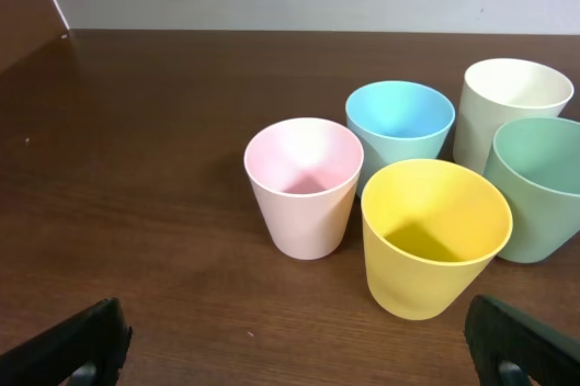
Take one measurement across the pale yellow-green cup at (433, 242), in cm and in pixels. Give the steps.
Real size ≈ 7.4 cm
Edge pixels: (368, 182), (473, 279)
Size in pixels = √((473 - 368)² + (279 - 182)²) = 143 px
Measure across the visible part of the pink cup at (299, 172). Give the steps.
Real size ≈ 9.6 cm
Edge pixels: (280, 248), (313, 119)
Size in pixels = √((313 - 280)² + (248 - 119)²) = 133 px
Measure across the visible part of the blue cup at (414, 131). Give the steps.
Real size ≈ 6.8 cm
Edge pixels: (359, 139), (450, 127)
Size in pixels = √((450 - 359)² + (139 - 127)²) = 92 px
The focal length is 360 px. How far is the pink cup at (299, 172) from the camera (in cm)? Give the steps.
Distance from the camera = focal length × real size / size in pixels = 360 × 9.6 / 133 = 26.0 cm
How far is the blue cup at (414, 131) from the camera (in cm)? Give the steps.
Distance from the camera = focal length × real size / size in pixels = 360 × 6.8 / 92 = 26.6 cm
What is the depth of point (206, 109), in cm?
43.1
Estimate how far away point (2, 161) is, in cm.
38.0
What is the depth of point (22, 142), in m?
0.404
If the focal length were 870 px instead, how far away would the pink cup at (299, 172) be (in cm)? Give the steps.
Distance from the camera = focal length × real size / size in pixels = 870 × 9.6 / 133 = 62.8 cm
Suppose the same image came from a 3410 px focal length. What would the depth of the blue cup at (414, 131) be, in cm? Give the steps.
Distance from the camera = focal length × real size / size in pixels = 3410 × 6.8 / 92 = 252.0 cm
